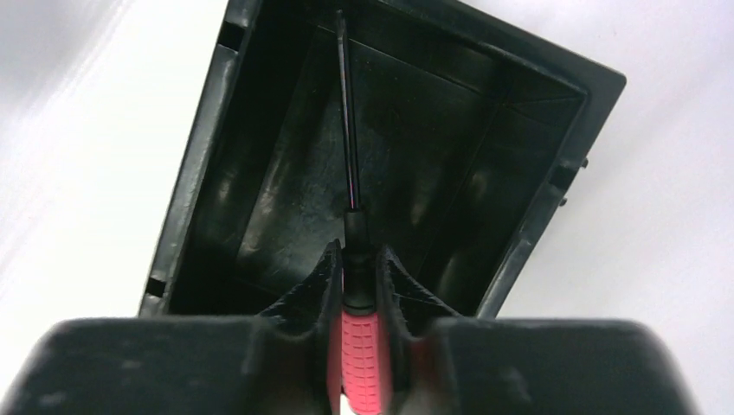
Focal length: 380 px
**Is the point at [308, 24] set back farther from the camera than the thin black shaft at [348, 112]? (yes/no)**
yes

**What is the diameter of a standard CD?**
A standard CD is 12 centimetres in diameter.

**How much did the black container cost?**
I can't tell its price from a photo.

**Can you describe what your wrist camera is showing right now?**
I see a dark, open rectangular container resting on a plain white surface. My gripper's dark jaws are holding a tool with a textured red or pink handle and a thin dark shaft, which points over the container. Nothing else seems to be inside the container.

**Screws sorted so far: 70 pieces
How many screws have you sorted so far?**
70 pieces.

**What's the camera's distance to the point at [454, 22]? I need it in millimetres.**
The depth is 117 mm.

